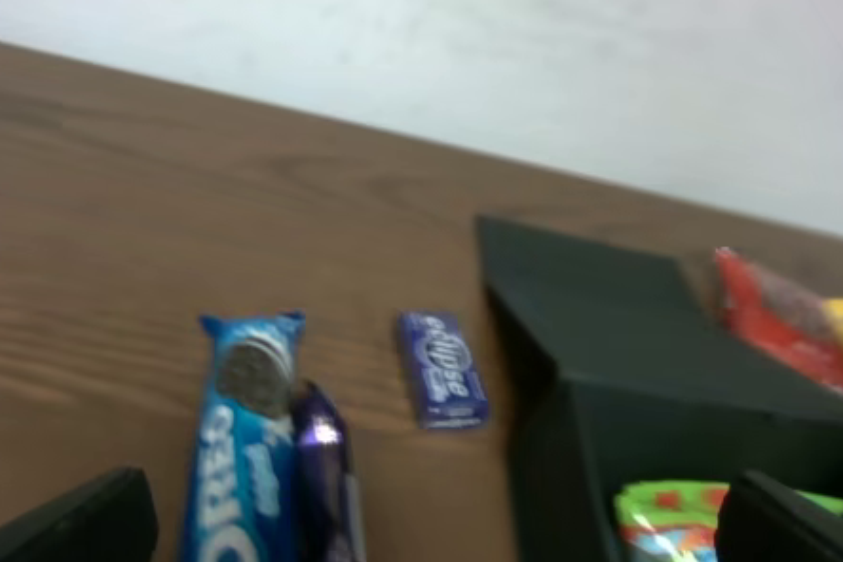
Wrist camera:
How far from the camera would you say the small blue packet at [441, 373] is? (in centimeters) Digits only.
35.8
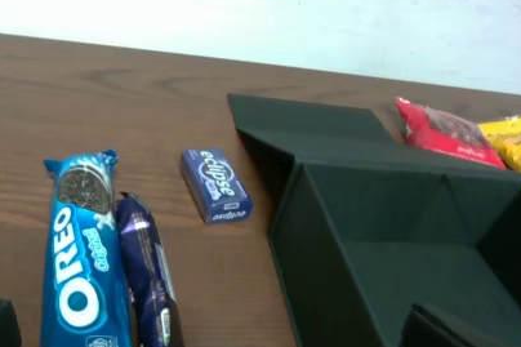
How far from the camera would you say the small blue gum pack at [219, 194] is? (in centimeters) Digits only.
34.0
